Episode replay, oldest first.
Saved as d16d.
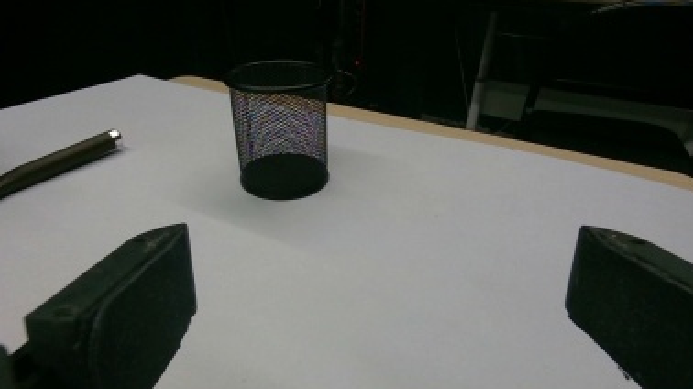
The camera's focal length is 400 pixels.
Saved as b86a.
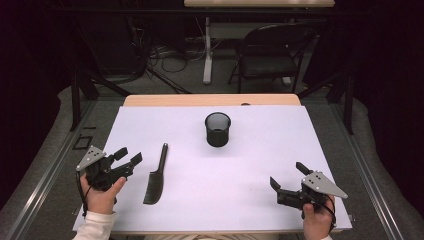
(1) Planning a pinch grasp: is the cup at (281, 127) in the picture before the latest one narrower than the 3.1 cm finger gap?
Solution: nope
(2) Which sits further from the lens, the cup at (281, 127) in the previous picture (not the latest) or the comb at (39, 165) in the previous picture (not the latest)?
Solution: comb
